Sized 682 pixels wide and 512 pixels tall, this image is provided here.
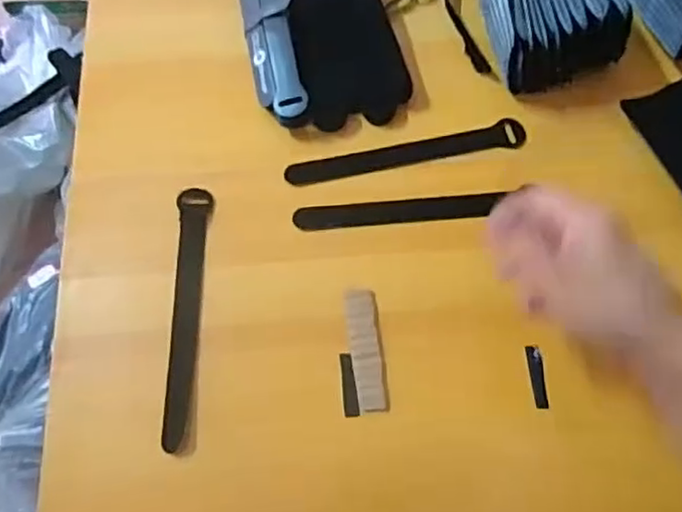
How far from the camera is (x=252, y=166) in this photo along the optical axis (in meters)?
0.505

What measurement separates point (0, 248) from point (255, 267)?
2.060 ft

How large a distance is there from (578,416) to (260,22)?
0.387 m

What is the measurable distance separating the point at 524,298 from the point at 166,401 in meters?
0.251

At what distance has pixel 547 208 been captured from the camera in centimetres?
35.0

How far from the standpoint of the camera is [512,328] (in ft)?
1.494

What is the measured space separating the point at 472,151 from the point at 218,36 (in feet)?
0.793

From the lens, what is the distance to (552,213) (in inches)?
13.70

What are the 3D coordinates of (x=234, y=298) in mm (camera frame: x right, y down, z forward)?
(-78, 32, 463)

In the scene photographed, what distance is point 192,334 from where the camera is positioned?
0.453 meters

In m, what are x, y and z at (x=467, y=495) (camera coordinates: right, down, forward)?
(0.089, 0.168, 0.440)

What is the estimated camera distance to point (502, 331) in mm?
457

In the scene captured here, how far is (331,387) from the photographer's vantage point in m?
0.458

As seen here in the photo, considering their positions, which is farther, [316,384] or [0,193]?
[0,193]

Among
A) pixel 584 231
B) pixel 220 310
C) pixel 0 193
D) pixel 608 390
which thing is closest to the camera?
pixel 584 231

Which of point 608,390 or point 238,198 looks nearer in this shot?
point 608,390

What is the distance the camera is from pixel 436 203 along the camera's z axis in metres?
0.494

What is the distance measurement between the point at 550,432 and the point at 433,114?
10.57 inches

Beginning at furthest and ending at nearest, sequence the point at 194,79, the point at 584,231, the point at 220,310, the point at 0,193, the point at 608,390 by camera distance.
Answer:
the point at 0,193 → the point at 194,79 → the point at 220,310 → the point at 608,390 → the point at 584,231

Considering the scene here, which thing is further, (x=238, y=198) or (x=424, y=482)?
(x=238, y=198)

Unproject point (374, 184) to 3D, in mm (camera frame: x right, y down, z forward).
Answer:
(27, -58, 506)

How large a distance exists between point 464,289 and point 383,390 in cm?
9.7

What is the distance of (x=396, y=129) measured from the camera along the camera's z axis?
52.5 cm
